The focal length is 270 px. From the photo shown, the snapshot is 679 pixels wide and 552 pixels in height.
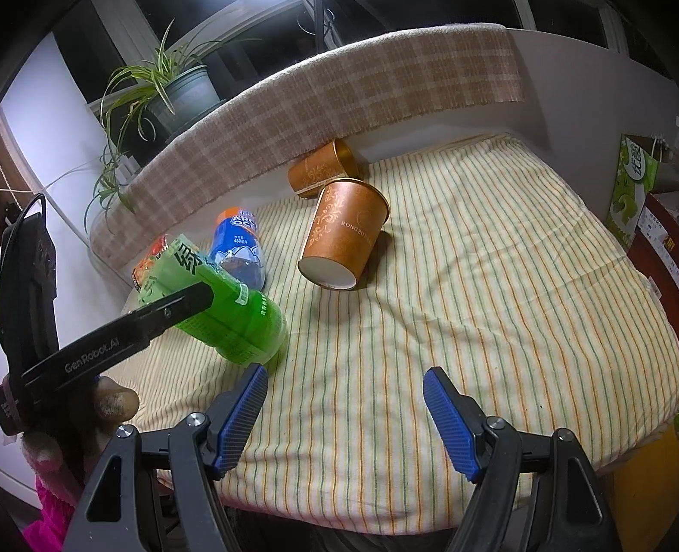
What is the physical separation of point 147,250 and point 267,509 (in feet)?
1.846

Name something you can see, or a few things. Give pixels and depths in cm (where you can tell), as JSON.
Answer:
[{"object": "striped cloth", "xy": [470, 299], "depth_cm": 18.1}, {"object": "green cup", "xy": [229, 312], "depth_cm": 17.6}, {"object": "potted plant", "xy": [168, 83]}]

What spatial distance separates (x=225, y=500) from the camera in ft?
0.482

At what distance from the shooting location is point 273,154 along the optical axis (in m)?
0.360

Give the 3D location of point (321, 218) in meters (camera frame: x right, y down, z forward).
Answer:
(-0.015, -0.049, 0.221)

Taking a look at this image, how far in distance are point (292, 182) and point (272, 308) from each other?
22.2 cm

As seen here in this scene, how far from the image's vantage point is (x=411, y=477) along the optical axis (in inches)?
4.72

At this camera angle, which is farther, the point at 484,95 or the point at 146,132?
the point at 146,132

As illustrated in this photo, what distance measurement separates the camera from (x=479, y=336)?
6.28 inches

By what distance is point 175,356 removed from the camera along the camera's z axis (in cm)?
28.1

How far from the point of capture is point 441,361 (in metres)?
0.163

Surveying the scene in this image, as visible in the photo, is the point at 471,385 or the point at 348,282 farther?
the point at 348,282

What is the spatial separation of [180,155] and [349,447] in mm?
451

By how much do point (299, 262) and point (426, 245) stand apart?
11.6 centimetres

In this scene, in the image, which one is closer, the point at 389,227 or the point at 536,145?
the point at 389,227

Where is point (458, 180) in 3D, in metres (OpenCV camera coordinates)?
(0.136, -0.112, 0.271)

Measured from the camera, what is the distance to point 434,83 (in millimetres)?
275

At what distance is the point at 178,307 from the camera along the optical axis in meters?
0.137
